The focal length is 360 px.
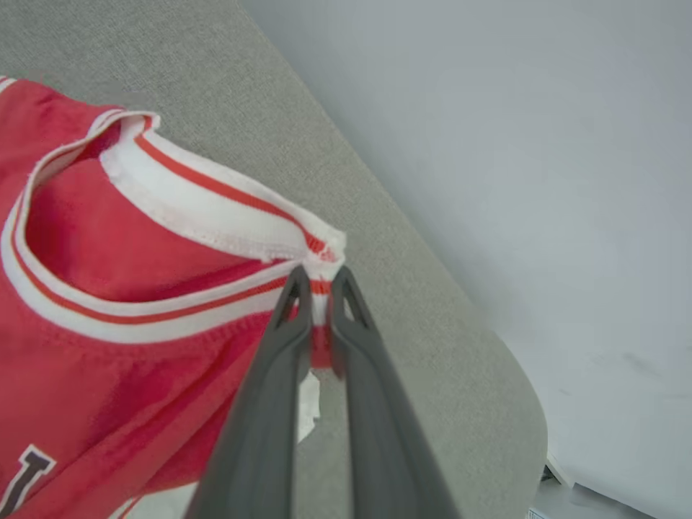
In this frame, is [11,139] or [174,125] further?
[174,125]

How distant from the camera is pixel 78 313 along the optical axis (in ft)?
0.468

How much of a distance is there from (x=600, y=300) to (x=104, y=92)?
1.738 ft

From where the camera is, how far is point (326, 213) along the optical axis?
267 mm

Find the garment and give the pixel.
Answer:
(94, 317)

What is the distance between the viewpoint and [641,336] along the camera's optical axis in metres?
0.440

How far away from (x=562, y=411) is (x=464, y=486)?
46.0cm

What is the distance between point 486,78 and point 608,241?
0.210 m

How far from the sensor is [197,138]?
217mm

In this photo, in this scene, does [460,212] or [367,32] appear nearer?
[367,32]

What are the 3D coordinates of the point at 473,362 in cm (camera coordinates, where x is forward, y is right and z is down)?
(34.7, 12.2, 9.9)

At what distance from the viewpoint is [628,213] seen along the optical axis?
34.1 cm

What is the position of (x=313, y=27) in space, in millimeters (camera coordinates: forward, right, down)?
(381, -36, -259)

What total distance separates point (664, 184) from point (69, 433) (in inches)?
17.49

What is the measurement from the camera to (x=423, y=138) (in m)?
0.412

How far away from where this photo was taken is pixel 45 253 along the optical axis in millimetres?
156

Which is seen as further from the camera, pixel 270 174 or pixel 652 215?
pixel 652 215

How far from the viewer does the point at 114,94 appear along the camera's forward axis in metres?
0.193
